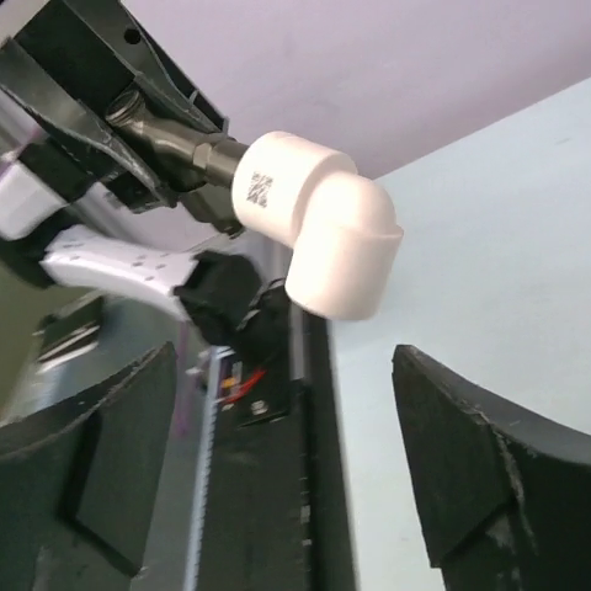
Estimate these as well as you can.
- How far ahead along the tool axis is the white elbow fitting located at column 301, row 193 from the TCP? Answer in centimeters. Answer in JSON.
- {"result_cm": 6.7}
